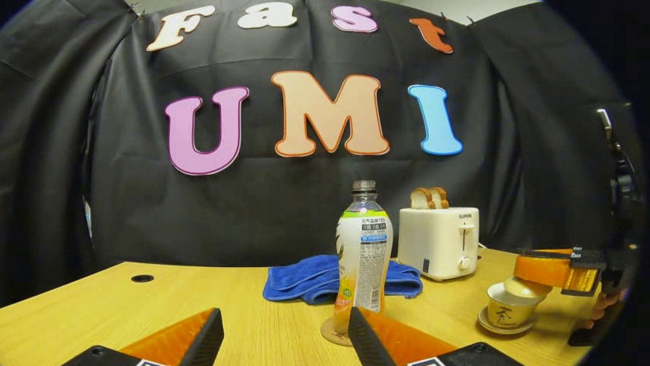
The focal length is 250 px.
Behind the spot at 465,220, at a greater camera distance, sits the spot at 209,240, by 220 millimetres.
The spot at 316,131 lies at roughly 750 millimetres from the camera.
Between the spot at 266,148 and the spot at 301,323, the one more in the foreground is the spot at 301,323.
